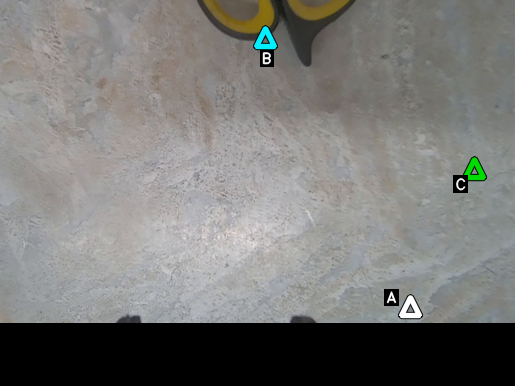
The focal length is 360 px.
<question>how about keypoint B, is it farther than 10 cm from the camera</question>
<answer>Yes</answer>
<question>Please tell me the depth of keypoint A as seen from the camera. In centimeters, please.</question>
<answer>18.5 cm</answer>
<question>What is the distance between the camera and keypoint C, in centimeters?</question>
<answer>16.4 cm</answer>
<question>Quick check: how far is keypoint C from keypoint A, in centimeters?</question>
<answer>6.7 cm</answer>
